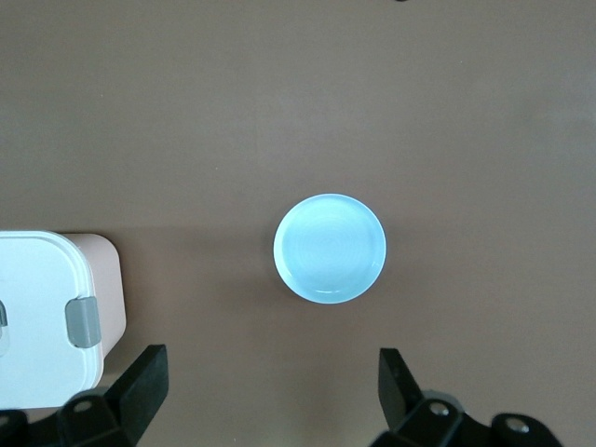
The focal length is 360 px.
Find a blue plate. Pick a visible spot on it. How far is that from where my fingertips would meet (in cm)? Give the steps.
Where the fingertips would meet: at (276, 356), depth: about 16.4 cm
Blue plate: at (330, 247), depth: about 60.3 cm
Forward = object depth - fingertip depth = 60.3 - 16.4 = 43.9 cm
Right of the fingertips: about 6.1 cm
Down from the fingertips: about -2.3 cm
Total distance = sqrt(forward^2 + right^2 + down^2) = sqrt(43.9^2 + 6.1^2 + (-2.3)^2) = 44.4 cm
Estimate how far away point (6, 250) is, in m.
0.443
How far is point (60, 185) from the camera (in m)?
0.590
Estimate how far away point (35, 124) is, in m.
0.576
